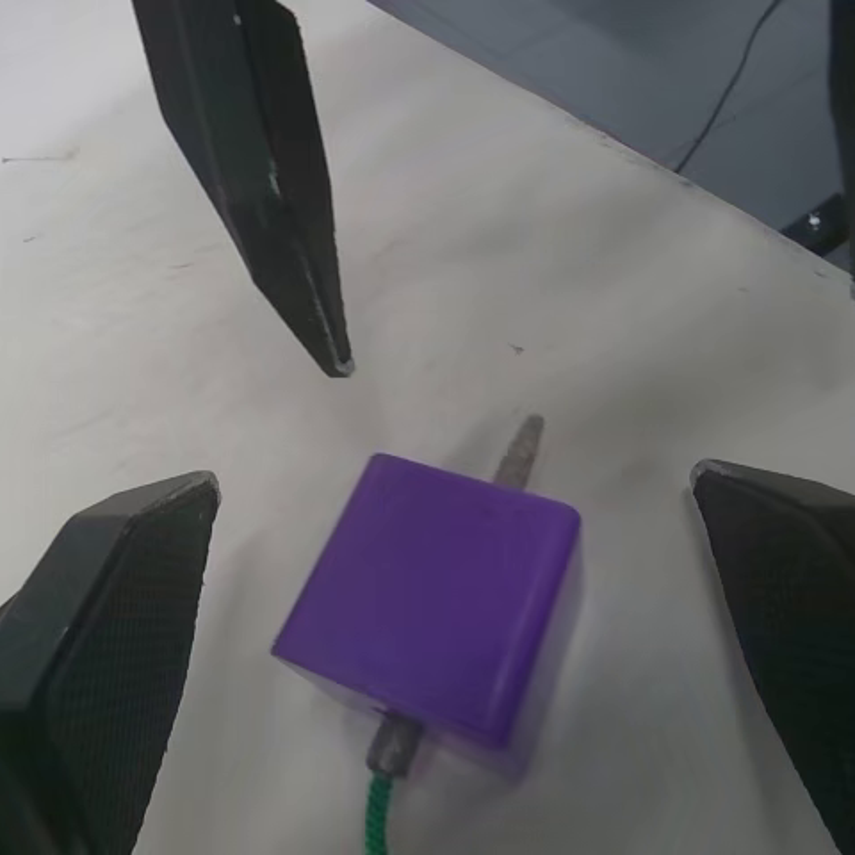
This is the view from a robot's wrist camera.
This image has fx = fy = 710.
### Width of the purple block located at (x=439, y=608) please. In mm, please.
About 28 millimeters

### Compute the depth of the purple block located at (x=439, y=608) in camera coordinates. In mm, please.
About 81 millimeters

